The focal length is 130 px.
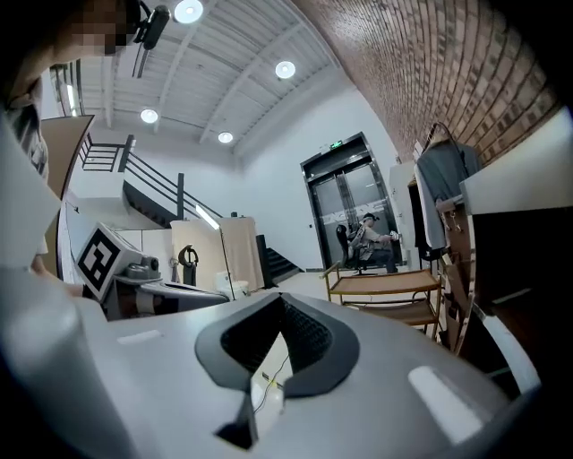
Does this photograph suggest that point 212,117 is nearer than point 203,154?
Yes

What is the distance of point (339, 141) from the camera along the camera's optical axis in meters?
3.05

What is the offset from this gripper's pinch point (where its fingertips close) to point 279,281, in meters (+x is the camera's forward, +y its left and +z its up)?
(3.321, 0.087, -1.420)

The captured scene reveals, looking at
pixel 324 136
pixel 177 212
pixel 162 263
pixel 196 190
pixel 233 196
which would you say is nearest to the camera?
pixel 162 263

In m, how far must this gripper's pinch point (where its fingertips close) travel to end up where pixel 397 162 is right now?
2.67

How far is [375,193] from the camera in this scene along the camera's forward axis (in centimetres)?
283.9

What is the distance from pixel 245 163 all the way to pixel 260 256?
4142 millimetres

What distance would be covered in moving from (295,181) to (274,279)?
2.85m

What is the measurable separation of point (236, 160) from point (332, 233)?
507.1 centimetres

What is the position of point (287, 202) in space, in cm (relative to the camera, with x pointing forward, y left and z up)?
(419.4, -14.0, 75.3)

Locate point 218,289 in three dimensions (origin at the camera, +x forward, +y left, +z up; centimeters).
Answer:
(227.6, 122.8, -118.4)

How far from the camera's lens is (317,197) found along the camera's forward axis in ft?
12.54

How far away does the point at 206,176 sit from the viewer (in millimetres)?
4418

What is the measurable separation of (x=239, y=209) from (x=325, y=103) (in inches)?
183.72

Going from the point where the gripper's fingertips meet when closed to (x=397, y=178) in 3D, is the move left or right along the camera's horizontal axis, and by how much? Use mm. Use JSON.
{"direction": "right", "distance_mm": 1812}

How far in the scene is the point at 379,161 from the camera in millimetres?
2557

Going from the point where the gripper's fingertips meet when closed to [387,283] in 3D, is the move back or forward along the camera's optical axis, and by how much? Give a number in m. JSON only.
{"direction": "forward", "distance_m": 0.594}

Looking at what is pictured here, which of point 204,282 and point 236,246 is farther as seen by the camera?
point 236,246

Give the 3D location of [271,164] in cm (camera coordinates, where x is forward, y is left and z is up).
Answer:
(450.7, 40.7, 216.5)

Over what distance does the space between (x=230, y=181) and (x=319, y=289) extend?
4.91 meters

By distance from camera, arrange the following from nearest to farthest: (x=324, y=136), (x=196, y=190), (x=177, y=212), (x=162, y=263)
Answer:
1. (x=162, y=263)
2. (x=177, y=212)
3. (x=324, y=136)
4. (x=196, y=190)

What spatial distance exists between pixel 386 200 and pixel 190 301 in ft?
11.70

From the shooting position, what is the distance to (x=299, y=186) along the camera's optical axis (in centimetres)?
391.1

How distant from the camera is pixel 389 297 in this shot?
59.97 inches

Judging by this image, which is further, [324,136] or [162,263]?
[324,136]

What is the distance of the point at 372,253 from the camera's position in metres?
2.02

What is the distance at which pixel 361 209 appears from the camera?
3.09 m
